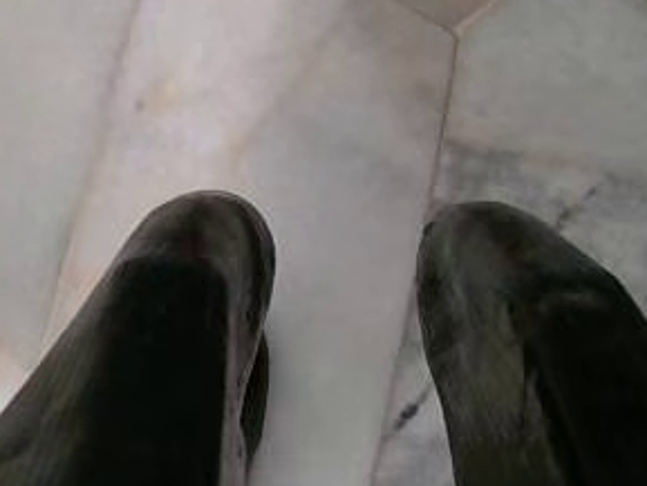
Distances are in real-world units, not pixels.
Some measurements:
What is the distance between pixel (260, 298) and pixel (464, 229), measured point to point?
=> 2.6 centimetres.
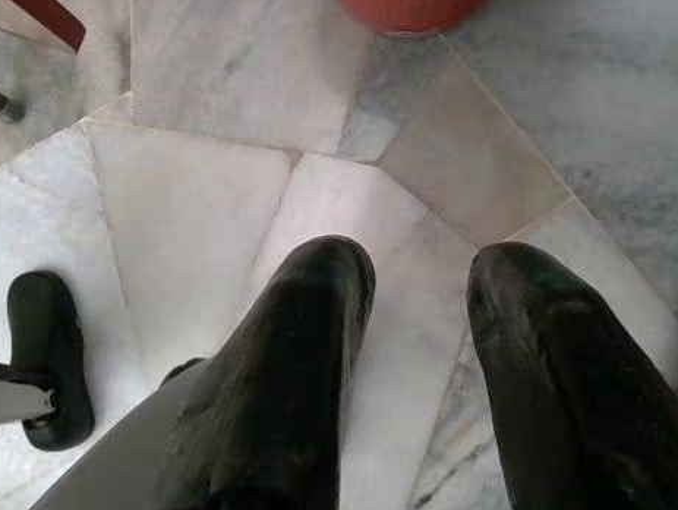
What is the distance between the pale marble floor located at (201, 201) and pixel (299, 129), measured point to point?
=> 13.1 centimetres.
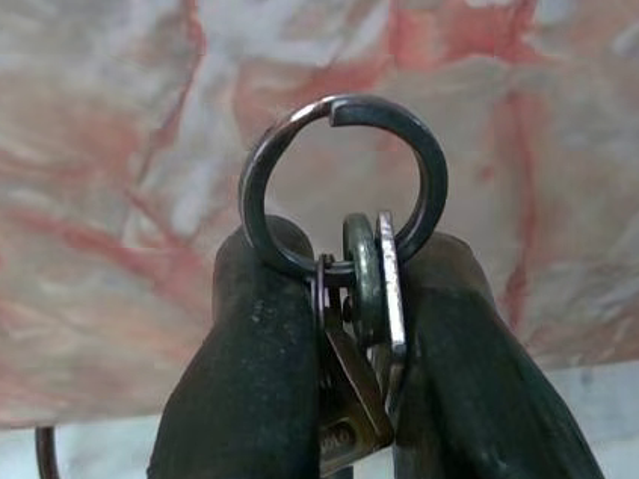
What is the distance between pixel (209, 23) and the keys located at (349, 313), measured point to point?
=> 23.4 centimetres.
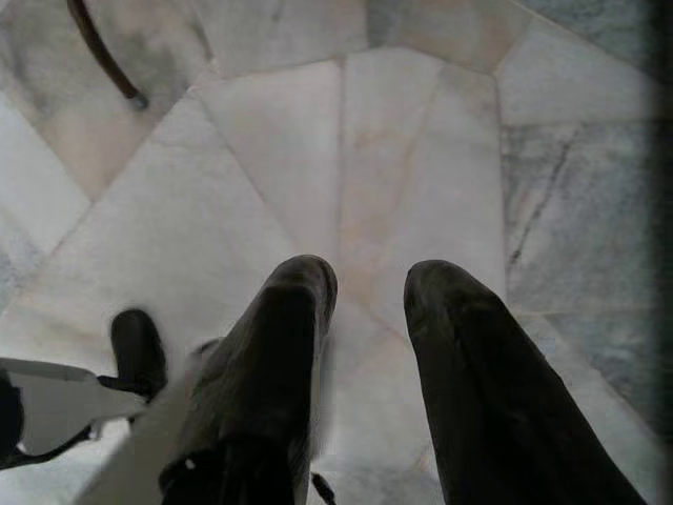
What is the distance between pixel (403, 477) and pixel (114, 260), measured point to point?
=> 53.5 centimetres.
